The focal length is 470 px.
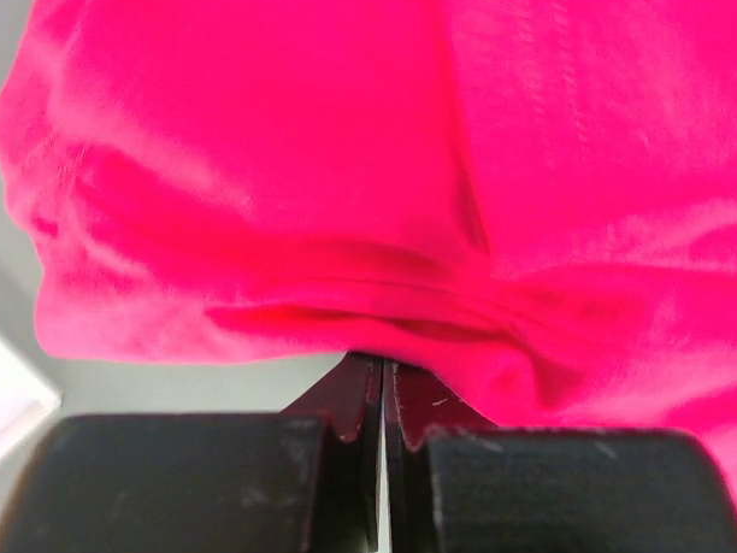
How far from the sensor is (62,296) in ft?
0.452

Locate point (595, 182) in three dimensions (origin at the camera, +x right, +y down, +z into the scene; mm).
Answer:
(52, -21, 105)

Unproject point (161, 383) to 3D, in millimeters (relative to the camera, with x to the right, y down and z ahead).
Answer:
(-81, 42, 186)

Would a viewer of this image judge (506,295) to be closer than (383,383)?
No

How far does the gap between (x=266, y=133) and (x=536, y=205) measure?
2.51 inches

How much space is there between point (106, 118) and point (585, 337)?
0.130 meters

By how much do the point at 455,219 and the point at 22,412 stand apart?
0.201 m

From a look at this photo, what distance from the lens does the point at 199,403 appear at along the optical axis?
18.8 centimetres

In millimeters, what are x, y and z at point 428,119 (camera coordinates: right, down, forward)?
(14, -36, 107)

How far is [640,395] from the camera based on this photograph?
126mm

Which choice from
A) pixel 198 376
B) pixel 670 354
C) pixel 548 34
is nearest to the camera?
pixel 548 34

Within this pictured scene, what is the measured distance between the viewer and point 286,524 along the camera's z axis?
0.031 m

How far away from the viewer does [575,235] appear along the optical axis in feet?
0.355

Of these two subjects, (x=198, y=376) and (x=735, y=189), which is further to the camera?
(x=198, y=376)

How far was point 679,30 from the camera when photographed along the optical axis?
91mm

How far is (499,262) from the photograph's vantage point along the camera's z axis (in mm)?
113

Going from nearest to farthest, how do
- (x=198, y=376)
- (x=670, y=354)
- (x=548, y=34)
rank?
1. (x=548, y=34)
2. (x=670, y=354)
3. (x=198, y=376)

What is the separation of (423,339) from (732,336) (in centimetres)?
7.8

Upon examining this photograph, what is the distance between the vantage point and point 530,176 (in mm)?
106

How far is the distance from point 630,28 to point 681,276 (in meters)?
0.059

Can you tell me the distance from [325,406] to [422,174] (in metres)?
0.057

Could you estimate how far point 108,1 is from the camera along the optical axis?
0.108 metres

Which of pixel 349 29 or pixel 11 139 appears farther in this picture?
pixel 11 139
